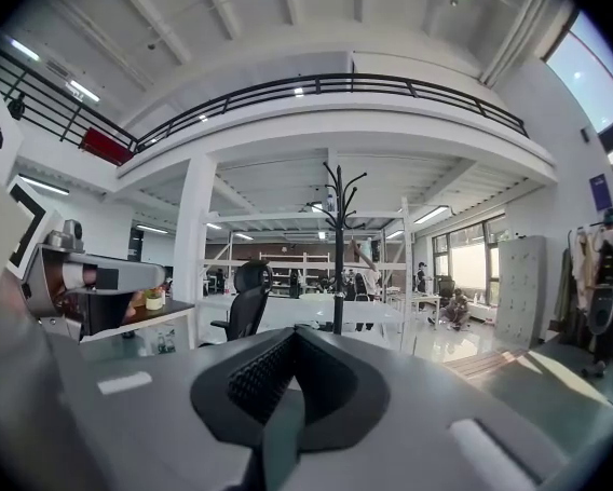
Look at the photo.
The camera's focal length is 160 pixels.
Q1. Quick one: the spot at [440, 329] nearer the lens than the spot at [332, 158]? Write 1 for yes and 0 for no.
A1. 0

Q2. Can you see the coat rack? Write 1 for yes and 0 for no.
A2. 1

